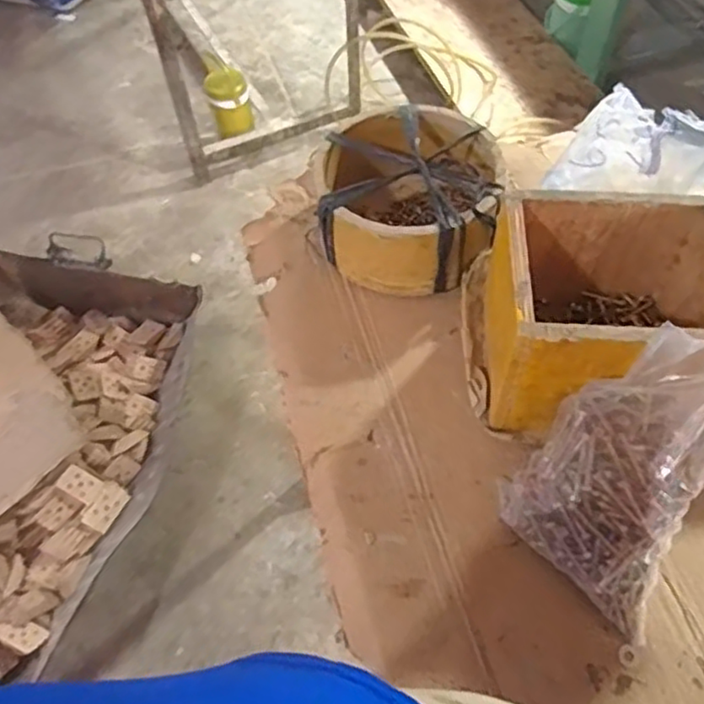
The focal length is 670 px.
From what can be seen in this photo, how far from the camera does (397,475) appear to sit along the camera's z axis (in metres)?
0.672

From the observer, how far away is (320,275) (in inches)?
32.30

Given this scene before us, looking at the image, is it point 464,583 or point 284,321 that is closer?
point 464,583

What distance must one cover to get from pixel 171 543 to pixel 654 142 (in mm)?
1241

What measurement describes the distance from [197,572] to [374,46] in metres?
1.835

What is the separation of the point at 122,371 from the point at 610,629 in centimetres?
127.5

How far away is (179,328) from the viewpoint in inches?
66.01

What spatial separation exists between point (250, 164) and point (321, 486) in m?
1.663

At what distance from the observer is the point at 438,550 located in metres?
0.627

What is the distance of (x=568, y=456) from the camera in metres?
0.584

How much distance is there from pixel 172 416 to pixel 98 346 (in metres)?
0.284

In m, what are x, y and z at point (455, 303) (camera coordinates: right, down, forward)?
(0.126, -0.059, 0.795)

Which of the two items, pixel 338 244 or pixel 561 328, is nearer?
pixel 561 328

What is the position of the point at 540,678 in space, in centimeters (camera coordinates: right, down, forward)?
(16.1, 27.8, 55.9)

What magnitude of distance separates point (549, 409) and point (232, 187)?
169.3cm

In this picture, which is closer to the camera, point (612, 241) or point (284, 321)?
point (612, 241)

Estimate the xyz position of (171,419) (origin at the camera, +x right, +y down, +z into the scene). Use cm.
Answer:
(-39.5, 14.9, 150.0)

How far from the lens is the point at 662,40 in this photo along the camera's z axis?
2.260 m

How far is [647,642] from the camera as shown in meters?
0.578

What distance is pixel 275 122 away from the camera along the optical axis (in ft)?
7.203

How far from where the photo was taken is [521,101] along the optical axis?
7.087ft

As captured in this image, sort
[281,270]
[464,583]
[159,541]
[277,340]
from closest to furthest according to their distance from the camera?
[464,583] → [277,340] → [281,270] → [159,541]

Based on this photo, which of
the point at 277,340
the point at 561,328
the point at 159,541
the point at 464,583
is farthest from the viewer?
the point at 159,541
